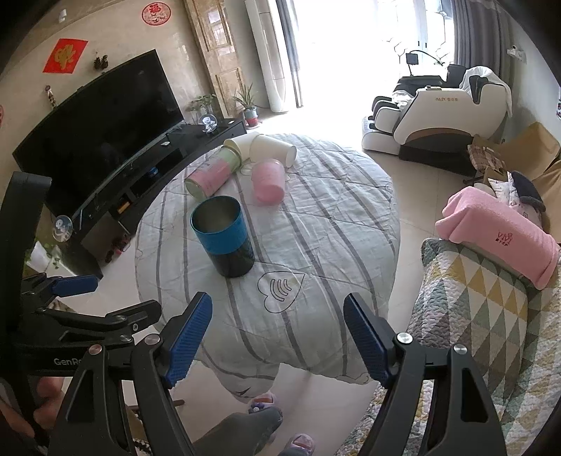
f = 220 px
is the blue cup thinner than 0.1m across -> yes
For this image, determine the depth of the pink towel. Report lengths in meters. Digits only. -> 0.549
I'd like the distance from the camera to the cloth near column 330, row 242. Report lengths in meters. Digits only. -> 0.329
Distance, the cloth near column 330, row 242 to the blue cup near column 217, row 220 (meters)? Digits only. -> 0.171
